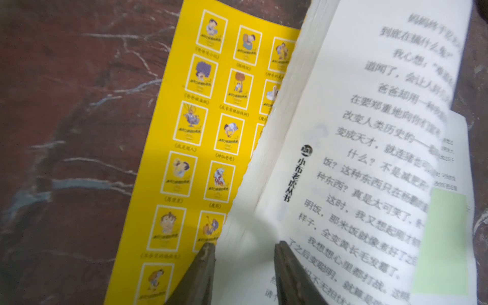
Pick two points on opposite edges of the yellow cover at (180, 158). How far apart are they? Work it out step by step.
Actual size ~ 5.6 cm
Edge pixels: (144, 148), (243, 175)
Apparent size = sqrt((243 - 144)**2 + (175 - 148)**2) = 103 px
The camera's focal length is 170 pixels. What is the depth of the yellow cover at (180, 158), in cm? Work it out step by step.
Distance from the camera = focal length * actual size / apparent size = 170 * 5.6 / 103 = 9.2 cm
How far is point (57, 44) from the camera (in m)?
0.081
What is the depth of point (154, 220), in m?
0.089
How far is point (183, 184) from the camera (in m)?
0.094
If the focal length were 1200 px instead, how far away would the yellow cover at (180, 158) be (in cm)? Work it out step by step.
Distance from the camera = focal length * actual size / apparent size = 1200 * 5.6 / 103 = 65.2 cm
